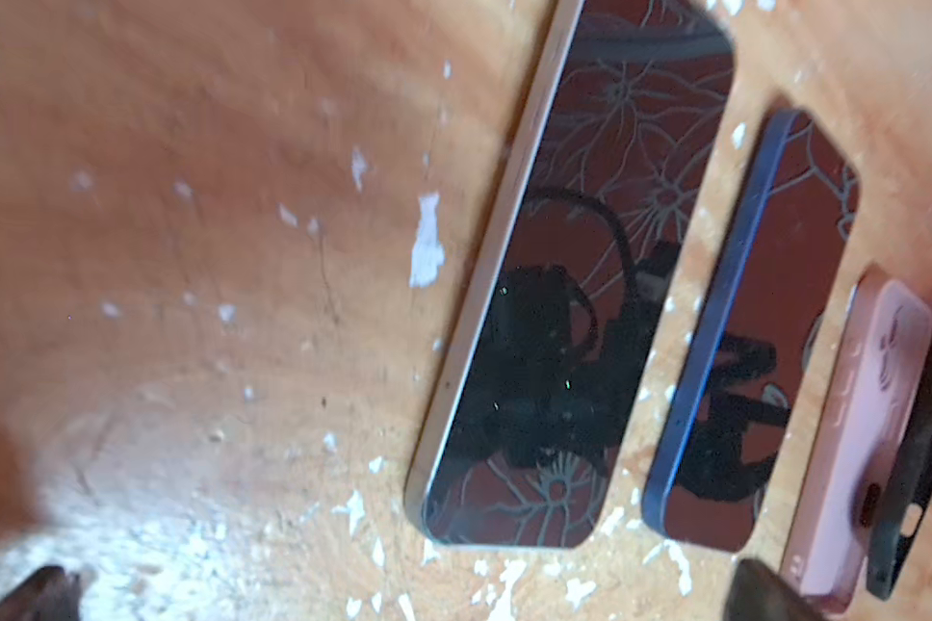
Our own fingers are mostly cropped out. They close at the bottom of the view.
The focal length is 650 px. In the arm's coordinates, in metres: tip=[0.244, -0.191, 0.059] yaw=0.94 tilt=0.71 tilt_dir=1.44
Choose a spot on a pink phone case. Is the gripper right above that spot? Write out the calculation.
Pink phone case: at (892, 320)
Where the gripper would land: (256, 473)
Offset right in the image ≈ 0.314 m
Offset up in the image ≈ -0.021 m, after correcting for the viewing angle (in raw pixels, the point is above the landing spot)
Image right, in the arm's axes = (cos(yaw), sin(yaw)) = (cos(0.94), sin(0.94)) = (0.590, 0.808)
Image up, in the arm's axes = (-sin(yaw), cos(yaw)) = (-0.808, 0.590)
Move = offset right × image right + offset up × image up = 0.314 × (0.590, 0.808) + (-0.021) × (-0.808, 0.590) = (0.202, 0.241) m
Target = tip + move = (0.244, -0.191) + (0.202, 0.241) = (0.446, 0.050) m
Distance to move = √(0.202² + 0.241²) = 0.314 m
Lined up (within 0.02 m)? 0.314 ≥ 0.02, so no
